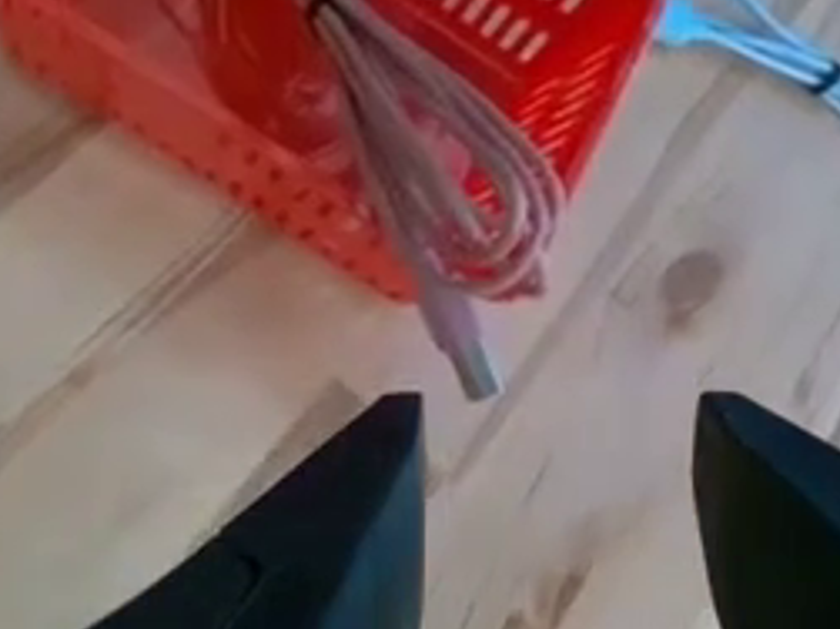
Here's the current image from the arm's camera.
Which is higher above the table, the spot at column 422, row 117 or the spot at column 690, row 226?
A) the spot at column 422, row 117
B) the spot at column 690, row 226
A
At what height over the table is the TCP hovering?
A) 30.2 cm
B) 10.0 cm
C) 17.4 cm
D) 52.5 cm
C
